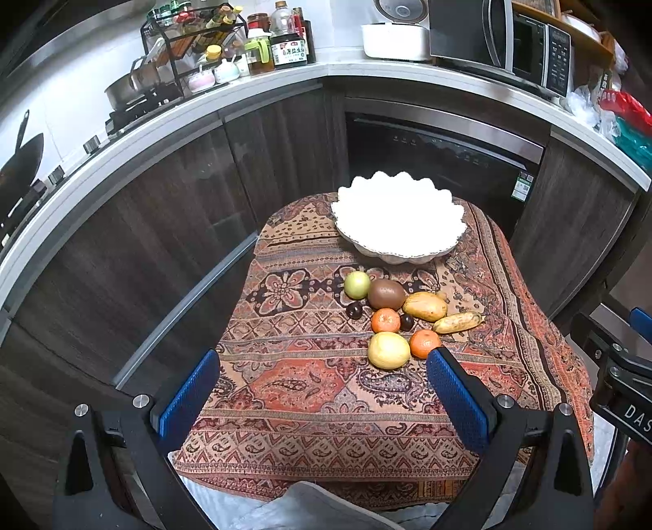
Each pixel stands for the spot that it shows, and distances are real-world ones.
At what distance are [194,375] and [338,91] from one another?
2.635 feet

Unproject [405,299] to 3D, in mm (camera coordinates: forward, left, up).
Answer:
(396, -136, -37)

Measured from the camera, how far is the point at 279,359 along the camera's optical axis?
37.7 cm

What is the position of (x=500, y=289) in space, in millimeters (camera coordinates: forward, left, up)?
(401, -348, -23)

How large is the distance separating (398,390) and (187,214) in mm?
515

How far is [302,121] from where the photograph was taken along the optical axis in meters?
0.605

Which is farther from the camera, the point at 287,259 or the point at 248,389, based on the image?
the point at 287,259

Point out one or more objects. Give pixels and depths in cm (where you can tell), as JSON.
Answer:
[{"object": "green apple", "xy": [356, 285], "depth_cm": 41.7}, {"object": "cloth", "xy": [309, 391], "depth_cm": 33.8}, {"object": "empty white scalloped bowl", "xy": [397, 219], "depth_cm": 54.9}, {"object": "bottle rack", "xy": [195, 48]}, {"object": "lemon", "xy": [388, 350], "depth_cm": 32.8}, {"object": "banana", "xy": [457, 322], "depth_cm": 35.8}]

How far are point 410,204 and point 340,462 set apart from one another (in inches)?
21.45

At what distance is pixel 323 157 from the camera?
29.79 inches

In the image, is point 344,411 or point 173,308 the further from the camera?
point 173,308

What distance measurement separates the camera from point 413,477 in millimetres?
224

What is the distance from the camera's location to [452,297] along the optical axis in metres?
0.417

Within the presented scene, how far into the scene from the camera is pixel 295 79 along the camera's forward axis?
48.4 cm

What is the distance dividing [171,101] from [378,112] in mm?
581

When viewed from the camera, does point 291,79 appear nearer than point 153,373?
Yes

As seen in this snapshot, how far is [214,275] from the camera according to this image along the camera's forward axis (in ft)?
1.963

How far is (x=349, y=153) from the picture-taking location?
773 mm
